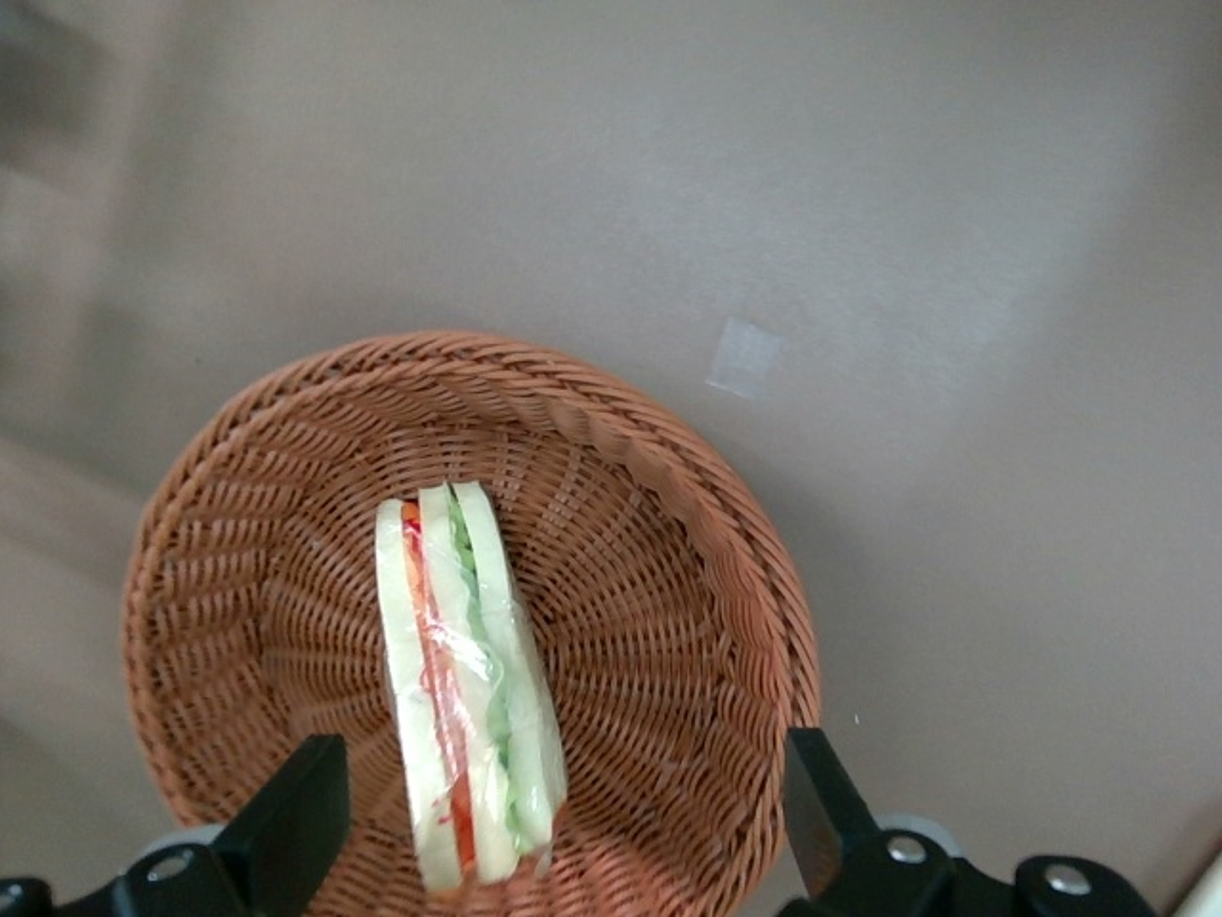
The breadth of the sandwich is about 5.4 centimeters.
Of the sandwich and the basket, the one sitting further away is the basket.
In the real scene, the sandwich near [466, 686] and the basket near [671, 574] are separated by 10.8 centimeters, point to point.
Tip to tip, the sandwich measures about 15.1 centimeters.
